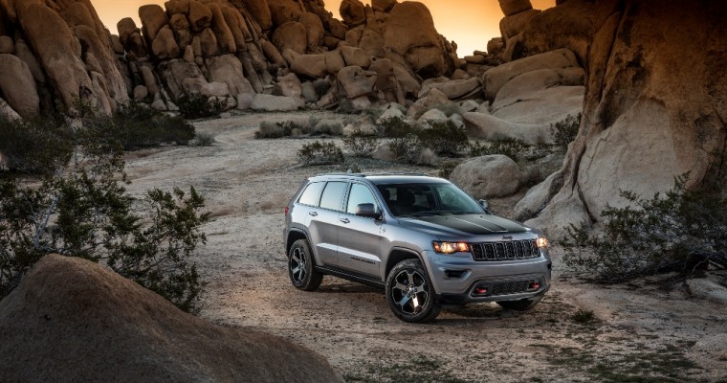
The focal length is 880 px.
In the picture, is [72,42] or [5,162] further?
[72,42]

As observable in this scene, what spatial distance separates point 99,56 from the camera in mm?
52188

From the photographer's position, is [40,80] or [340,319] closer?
[340,319]

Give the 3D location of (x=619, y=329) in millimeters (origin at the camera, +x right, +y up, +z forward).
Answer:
(2863, -1546, 9898)

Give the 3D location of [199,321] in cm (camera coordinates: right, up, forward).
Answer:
(-98, -77, 529)

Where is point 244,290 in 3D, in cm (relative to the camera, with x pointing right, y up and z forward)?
(-170, -142, 1266)

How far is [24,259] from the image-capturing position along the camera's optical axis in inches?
368

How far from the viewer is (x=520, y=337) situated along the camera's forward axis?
9555 mm

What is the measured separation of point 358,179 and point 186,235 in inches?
92.7

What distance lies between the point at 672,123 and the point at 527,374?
27.9 ft

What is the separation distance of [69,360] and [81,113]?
11.3 metres

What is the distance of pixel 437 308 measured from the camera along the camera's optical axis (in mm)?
9977

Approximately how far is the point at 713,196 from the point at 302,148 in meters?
19.3

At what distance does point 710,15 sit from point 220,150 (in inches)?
833

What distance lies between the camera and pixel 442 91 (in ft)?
200

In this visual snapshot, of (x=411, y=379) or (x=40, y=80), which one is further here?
(x=40, y=80)

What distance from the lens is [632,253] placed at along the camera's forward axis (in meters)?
13.7

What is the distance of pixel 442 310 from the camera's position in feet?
37.1

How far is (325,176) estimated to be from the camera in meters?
12.4

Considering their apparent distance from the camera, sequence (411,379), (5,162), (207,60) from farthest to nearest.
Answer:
(207,60) → (5,162) → (411,379)

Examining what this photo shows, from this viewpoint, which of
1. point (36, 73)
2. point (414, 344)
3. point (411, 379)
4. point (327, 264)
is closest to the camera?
point (411, 379)

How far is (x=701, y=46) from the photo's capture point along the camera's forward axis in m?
14.6

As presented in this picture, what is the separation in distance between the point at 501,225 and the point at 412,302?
55.1 inches
